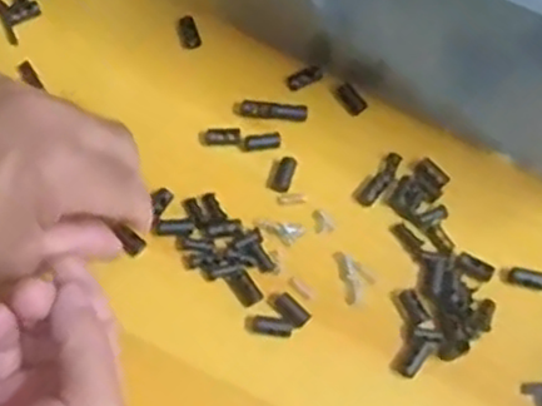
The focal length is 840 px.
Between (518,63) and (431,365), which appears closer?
(431,365)

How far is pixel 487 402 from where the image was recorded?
425 millimetres

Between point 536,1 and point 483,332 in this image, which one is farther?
point 483,332

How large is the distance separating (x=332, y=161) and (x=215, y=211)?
0.070m

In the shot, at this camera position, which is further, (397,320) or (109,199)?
(397,320)

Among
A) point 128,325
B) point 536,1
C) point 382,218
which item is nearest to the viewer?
point 536,1

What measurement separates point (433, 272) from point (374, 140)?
0.078 metres

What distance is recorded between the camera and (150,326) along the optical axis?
1.364 ft

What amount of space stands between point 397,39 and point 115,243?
0.661 ft

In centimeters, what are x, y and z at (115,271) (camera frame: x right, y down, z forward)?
(-7.9, 3.5, 42.1)

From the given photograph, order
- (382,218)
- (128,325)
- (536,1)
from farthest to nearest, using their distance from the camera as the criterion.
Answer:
(382,218)
(128,325)
(536,1)

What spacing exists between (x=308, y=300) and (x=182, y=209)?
0.079m

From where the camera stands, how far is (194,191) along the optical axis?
44.3 cm

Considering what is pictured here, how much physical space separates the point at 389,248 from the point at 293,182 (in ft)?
0.198

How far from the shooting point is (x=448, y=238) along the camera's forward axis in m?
0.454

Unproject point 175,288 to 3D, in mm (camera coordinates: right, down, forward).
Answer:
(-48, 43, 424)

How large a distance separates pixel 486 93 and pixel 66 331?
278 mm

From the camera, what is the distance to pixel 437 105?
1.582 ft

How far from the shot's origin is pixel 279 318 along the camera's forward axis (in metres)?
0.421

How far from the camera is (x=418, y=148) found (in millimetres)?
471

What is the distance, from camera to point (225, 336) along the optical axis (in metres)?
0.420

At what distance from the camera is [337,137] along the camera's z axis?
0.468 metres

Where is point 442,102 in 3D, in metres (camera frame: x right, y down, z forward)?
(0.093, -0.056, 0.483)
